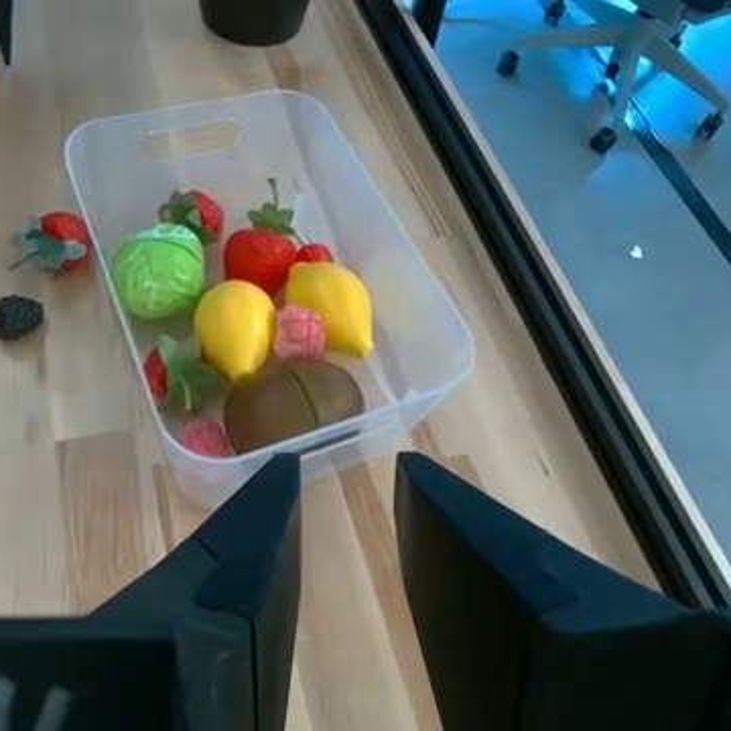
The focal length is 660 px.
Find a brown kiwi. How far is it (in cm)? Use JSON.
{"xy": [293, 403], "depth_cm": 30.1}
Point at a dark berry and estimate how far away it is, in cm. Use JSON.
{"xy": [15, 313], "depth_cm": 33.5}
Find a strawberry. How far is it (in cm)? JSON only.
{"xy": [61, 242], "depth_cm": 35.1}
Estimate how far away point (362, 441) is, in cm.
30.2
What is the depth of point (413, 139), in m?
0.467
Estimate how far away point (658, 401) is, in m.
1.418
